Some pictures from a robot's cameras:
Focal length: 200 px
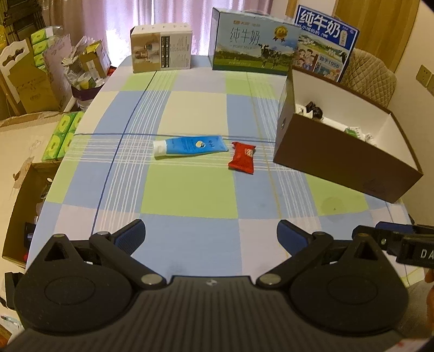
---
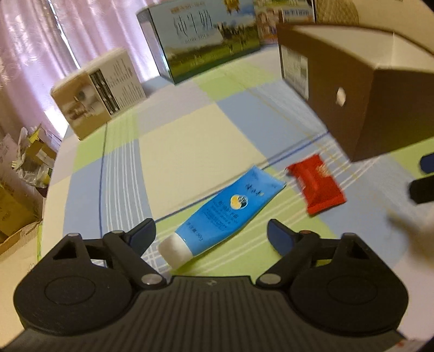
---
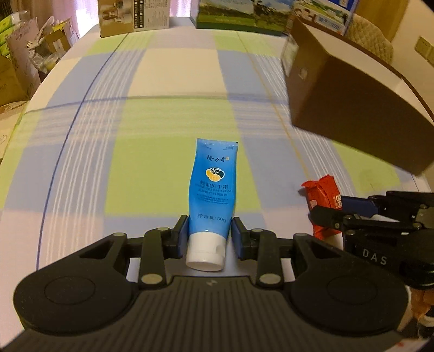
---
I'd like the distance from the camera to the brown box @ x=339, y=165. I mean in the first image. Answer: 32.3 centimeters.
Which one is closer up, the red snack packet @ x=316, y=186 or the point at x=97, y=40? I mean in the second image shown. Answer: The red snack packet @ x=316, y=186.
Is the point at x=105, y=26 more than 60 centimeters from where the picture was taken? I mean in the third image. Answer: No.
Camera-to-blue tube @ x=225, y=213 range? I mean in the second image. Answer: 18.7 centimeters.
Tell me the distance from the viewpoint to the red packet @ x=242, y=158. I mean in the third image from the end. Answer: 35.4 centimeters.
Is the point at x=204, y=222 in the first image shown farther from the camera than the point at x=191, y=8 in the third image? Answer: No.
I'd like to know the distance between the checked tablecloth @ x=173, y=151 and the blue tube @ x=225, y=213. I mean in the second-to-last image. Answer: 13.0 centimeters.
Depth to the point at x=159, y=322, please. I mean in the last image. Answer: 4.1 centimeters.
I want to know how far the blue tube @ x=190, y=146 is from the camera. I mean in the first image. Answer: 36.9 centimeters.
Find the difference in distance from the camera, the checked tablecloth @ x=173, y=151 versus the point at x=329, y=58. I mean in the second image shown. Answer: 10.5 centimeters.
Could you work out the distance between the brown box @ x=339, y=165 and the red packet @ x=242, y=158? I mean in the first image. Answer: 18.5 centimeters.
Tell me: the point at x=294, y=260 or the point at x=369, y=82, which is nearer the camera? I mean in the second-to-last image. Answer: The point at x=294, y=260.
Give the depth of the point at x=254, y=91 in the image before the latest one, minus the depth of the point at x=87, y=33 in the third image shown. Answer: -5.3 centimeters.
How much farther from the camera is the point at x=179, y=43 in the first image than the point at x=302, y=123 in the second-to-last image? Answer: 24.5 centimeters.
